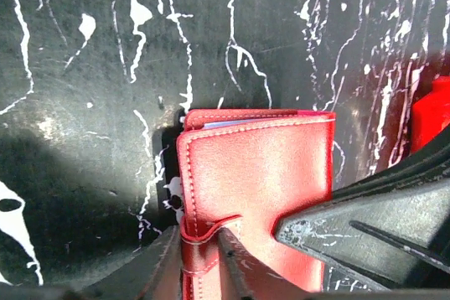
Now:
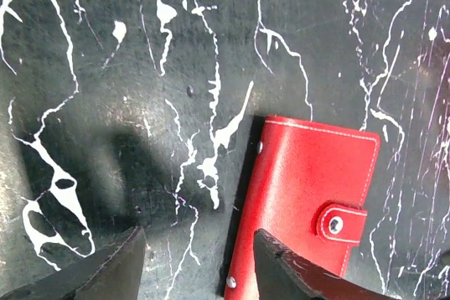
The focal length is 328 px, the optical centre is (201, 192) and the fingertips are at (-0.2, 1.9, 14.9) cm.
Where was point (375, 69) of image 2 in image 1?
[325, 95]
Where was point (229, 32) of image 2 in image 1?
[202, 43]
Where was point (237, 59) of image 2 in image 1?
[209, 73]
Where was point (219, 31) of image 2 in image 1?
[194, 41]
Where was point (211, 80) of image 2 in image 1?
[183, 92]
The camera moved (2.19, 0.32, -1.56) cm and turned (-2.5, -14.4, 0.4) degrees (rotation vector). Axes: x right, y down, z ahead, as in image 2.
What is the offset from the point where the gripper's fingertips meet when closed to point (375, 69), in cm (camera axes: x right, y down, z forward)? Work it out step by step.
In image 1: (325, 95)
Lens distortion: small
Corrected for the turn = (325, 95) rotated by (2.5, 14.4, -0.4) degrees = (434, 62)
Parallax in x = 434 - 375 = 59 px
Pixels from centre = 434 - 201 = 233 px
Depth = (focal length × move right - pixels from centre × move ahead) / parallax = (328 × 2.19 - 233 × (-1.56)) / 59 = (718.32 - (-363.48)) / 59 = 1081.8 / 59 = 18.3 cm
Right of the camera ≈ 9.9 cm
Down from the camera ≈ -7.0 cm
From the fingertips = (right, down, depth) - fingertips = (9.9, -7.0, 18.3) - (-0.2, 1.9, 14.9) = (10.1, -8.9, 3.4) cm
Would closing now pinch that exact spot? no
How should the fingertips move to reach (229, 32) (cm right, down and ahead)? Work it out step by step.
In image 1: (202, 43)
Lens distortion: small
Corrected for the turn = (202, 43) rotated by (2.5, 14.4, -0.4) degrees = (286, 20)
Parallax in x = 286 - 229 = 57 px
Pixels from centre = 286 - 201 = 85 px
Depth = (focal length × move right - pixels from centre × move ahead) / parallax = (328 × 2.19 - 85 × (-1.56)) / 57 = (718.32 - (-132.6)) / 57 = 850.92 / 57 = 14.9 cm
Right of the camera = (x - centre x) × depth / focal length = (229 - 201) × 14.9 / 328 = 1.3 cm
Down from the camera = (y - centre y) × depth / focal length = (32 - 192) × 14.9 / 328 = -7.3 cm
From the fingertips = (right, down, depth) - fingertips = (1.3, -7.3, 14.9) - (-0.2, 1.9, 14.9) = (1.5, -9.2, 0.0) cm
Would closing now pinch that exact spot? no
